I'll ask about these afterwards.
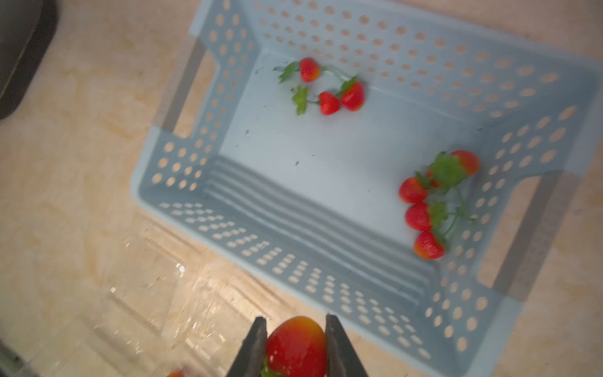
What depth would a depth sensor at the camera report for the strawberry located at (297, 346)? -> Approx. 7.7 cm
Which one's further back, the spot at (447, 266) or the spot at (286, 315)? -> The spot at (286, 315)
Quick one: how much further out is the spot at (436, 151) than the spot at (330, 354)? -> Approx. 13.3 cm
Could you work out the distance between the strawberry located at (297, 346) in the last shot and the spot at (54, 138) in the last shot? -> Approx. 45.0 cm
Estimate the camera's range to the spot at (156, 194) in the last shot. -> Approx. 19.6 cm
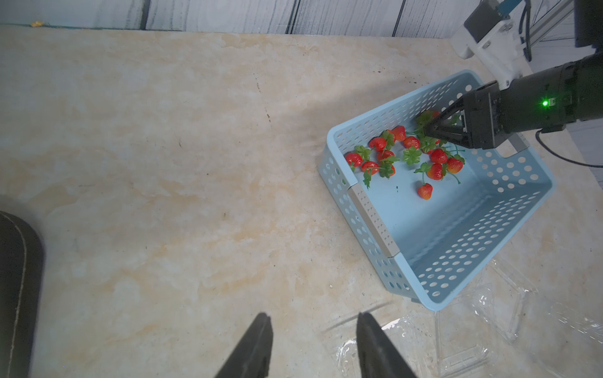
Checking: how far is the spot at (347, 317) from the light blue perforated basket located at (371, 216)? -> Approx. 12.9 cm
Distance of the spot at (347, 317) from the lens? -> Approx. 26.0 cm
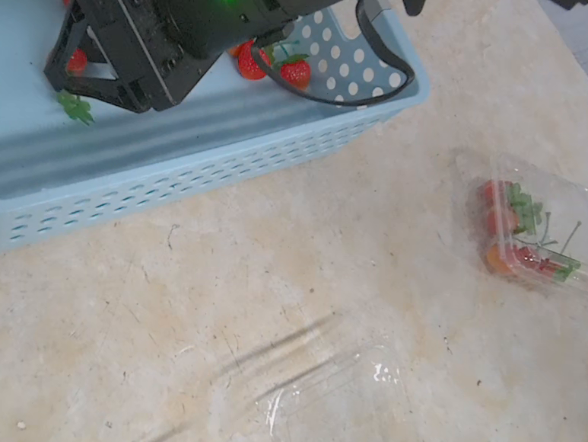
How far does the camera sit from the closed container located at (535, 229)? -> Approx. 46.4 cm
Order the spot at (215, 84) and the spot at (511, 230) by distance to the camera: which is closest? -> The spot at (215, 84)
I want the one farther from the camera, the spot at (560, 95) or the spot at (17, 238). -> The spot at (560, 95)
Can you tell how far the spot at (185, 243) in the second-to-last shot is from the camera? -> Approx. 24.4 cm
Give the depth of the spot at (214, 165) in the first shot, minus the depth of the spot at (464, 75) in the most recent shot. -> -28.1 cm
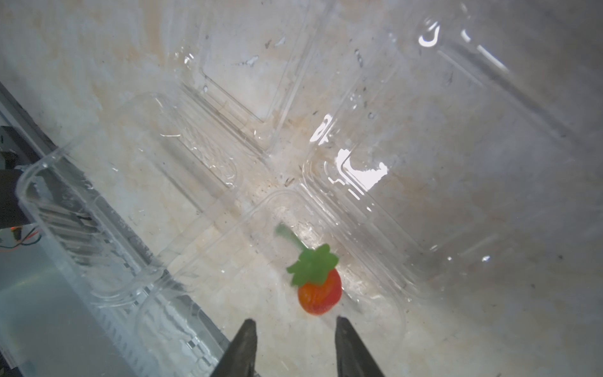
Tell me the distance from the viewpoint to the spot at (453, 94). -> Approx. 10.2 cm
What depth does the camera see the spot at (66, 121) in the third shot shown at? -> Approx. 28.8 cm
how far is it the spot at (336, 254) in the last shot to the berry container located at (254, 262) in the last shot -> Approx. 6.6 cm
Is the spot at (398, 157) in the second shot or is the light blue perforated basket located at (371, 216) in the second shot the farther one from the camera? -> The spot at (398, 157) in the second shot
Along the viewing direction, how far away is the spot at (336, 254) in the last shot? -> Approx. 13.5 cm
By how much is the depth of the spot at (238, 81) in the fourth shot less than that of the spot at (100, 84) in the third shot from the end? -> 12.8 cm
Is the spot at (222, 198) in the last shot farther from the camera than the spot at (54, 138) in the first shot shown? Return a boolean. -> False
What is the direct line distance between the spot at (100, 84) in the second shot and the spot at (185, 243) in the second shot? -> Approx. 22.7 cm
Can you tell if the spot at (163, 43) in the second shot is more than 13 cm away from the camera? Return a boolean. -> True
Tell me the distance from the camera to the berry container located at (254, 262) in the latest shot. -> Approx. 16.1 cm
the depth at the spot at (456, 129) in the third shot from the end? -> Approx. 27.8 cm
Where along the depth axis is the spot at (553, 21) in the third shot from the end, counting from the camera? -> Approx. 52.2 cm
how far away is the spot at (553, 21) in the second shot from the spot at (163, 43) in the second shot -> Approx. 86.9 cm
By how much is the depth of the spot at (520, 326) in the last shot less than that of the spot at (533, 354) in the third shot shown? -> 35.4 cm
